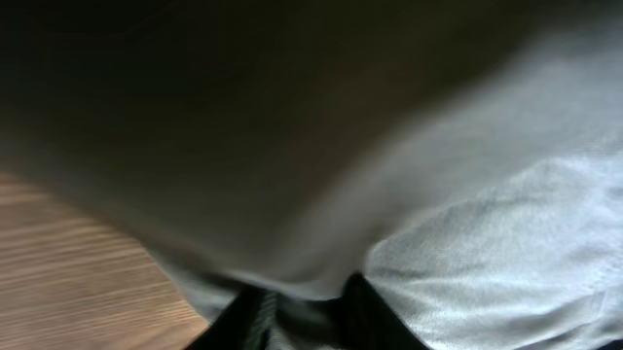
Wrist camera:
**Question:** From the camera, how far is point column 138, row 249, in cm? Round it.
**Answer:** Along the camera's viewing axis, point column 138, row 249 is 10cm out.

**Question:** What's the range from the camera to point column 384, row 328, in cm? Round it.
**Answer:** Relative to the camera, point column 384, row 328 sits at a depth of 6cm.

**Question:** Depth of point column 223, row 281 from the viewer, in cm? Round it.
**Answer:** In this image, the depth of point column 223, row 281 is roughly 11cm.

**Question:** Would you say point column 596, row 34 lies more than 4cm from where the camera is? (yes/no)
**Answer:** Yes

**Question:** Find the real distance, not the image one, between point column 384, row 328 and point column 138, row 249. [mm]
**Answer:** Going straight from point column 384, row 328 to point column 138, row 249 covers 79mm.

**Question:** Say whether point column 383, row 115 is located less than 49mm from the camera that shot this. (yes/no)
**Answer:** No

